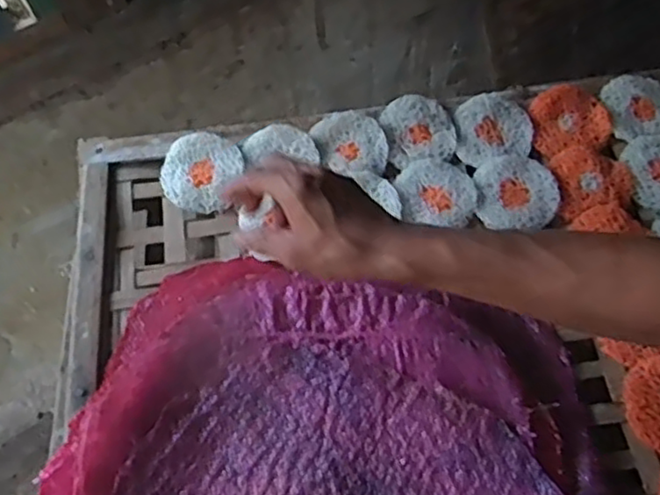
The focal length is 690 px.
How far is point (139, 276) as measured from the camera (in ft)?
2.008

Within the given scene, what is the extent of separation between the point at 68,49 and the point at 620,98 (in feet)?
2.301

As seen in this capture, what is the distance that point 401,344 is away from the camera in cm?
57.1

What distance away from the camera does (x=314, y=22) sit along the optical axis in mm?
1112

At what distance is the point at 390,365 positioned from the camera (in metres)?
0.564

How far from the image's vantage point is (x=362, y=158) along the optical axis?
2.144ft

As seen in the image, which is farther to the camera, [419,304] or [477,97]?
[477,97]

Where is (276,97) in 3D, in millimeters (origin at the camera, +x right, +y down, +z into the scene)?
(-91, -258, 1188)

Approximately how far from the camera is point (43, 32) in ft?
2.982

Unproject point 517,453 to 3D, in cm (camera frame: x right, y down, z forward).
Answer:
(14.2, 15.6, 52.3)

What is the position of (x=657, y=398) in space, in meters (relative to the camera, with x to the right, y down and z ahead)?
(0.258, 0.118, 0.543)

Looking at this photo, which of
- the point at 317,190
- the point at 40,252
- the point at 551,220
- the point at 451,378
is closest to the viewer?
the point at 317,190

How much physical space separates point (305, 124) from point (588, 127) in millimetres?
270

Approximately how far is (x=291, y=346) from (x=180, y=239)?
0.496 feet

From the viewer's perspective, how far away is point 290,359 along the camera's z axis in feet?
1.854

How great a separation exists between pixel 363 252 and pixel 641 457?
272 mm

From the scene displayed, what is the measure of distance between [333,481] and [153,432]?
0.141 meters

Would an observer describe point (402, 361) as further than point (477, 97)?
No

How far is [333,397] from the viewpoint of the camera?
552 mm

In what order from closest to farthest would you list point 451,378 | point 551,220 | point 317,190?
point 317,190, point 451,378, point 551,220

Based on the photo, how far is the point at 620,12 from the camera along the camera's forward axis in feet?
4.782

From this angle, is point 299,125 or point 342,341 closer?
point 342,341

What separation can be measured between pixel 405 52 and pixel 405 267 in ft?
3.066
